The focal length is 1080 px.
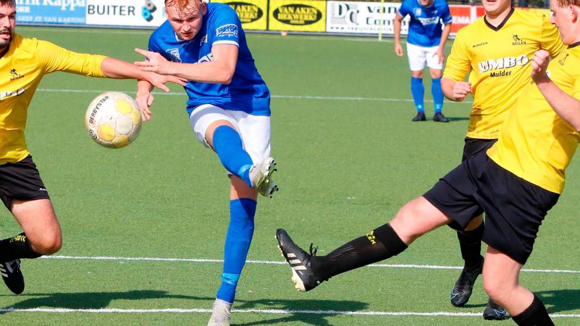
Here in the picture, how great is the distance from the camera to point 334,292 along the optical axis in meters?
7.33

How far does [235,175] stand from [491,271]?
1602mm

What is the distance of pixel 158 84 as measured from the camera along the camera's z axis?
6099mm

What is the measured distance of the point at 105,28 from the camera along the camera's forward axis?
1466 inches

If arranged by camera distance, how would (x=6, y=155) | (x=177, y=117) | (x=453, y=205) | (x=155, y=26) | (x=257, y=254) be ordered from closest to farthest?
(x=453, y=205) < (x=6, y=155) < (x=257, y=254) < (x=177, y=117) < (x=155, y=26)

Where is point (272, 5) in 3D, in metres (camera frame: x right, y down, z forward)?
(-0.63, -5.62, 38.64)

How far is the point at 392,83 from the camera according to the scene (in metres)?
23.0

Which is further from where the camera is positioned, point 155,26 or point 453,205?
point 155,26

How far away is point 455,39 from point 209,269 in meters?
2.41

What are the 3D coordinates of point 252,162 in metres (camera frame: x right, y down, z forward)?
(-0.21, 0.00, 5.94)

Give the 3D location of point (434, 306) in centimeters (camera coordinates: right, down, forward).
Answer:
(93, 92, 699)

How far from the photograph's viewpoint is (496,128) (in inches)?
272

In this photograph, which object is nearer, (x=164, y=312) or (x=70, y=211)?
(x=164, y=312)

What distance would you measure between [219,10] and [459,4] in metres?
36.3

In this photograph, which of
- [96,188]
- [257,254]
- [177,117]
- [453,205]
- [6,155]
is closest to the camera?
[453,205]

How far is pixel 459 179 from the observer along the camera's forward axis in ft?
17.7

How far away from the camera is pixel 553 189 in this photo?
5.15 metres

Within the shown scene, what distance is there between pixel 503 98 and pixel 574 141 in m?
1.73

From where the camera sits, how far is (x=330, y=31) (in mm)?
38809

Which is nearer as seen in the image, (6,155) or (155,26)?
(6,155)

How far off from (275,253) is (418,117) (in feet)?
29.3

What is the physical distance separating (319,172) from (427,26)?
5971 mm

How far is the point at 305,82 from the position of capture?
72.1 feet
